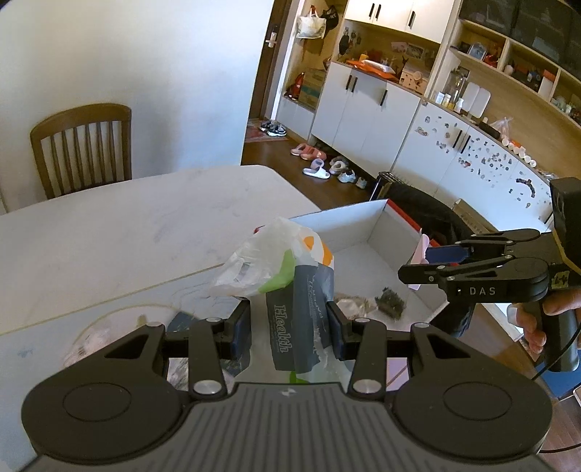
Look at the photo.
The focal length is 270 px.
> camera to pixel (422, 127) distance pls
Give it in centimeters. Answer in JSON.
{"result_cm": 166.1}
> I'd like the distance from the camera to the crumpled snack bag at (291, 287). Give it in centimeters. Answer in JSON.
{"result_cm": 12.1}
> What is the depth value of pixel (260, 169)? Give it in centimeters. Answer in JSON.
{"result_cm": 65.8}
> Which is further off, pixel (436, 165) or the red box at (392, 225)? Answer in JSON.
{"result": "pixel (436, 165)"}
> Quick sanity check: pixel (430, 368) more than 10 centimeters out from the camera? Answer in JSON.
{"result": false}
